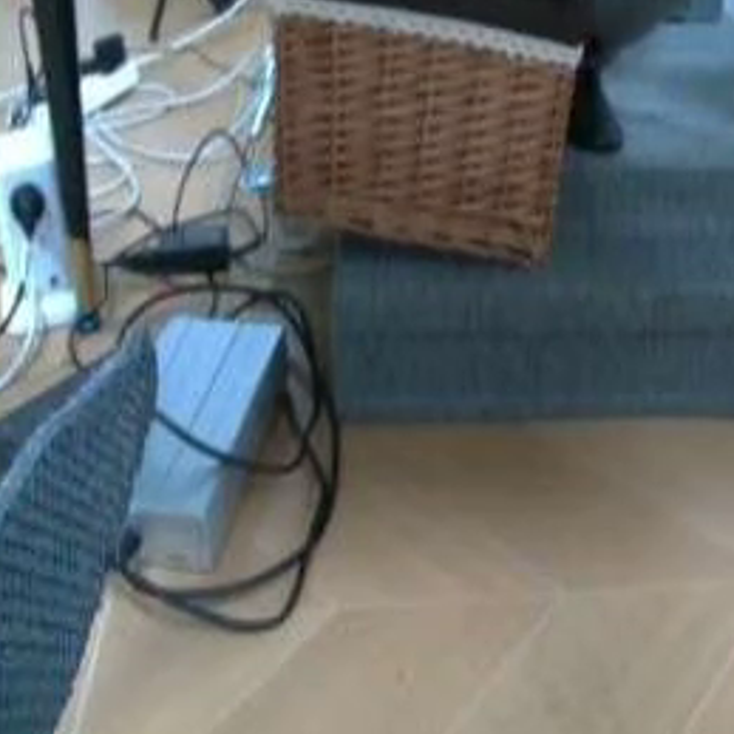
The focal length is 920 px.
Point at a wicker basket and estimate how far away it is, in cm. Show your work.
Position in the image: (420, 120)
Endpoints: (278, 103), (559, 155)
Size in the image = √((559 - 278)² + (155 - 103)²) = 286 px
True size ≈ 28.2 cm
Distance = focal length × true size / size in the image = 920 × 28.2 / 286 = 90.7 cm
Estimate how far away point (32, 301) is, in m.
1.078
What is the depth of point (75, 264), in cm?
105.3
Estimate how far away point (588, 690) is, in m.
0.736
